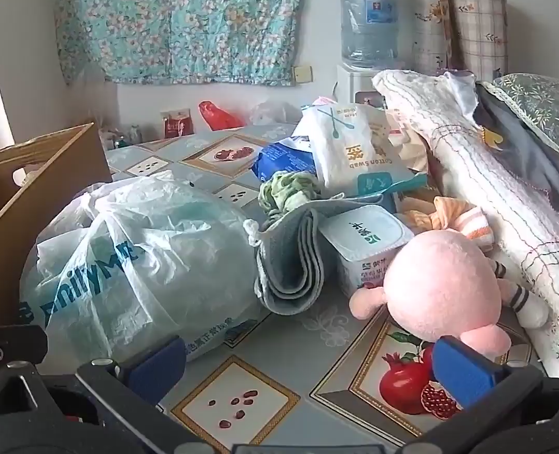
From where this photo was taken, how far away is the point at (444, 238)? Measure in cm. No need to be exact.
Approximately 26 cm
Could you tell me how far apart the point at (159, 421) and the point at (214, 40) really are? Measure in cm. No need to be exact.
Approximately 196 cm
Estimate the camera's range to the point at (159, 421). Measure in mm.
Approximately 64 mm
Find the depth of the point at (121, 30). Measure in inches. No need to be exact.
Approximately 66 in
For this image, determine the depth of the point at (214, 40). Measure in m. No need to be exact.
Approximately 1.75 m
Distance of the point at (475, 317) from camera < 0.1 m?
No
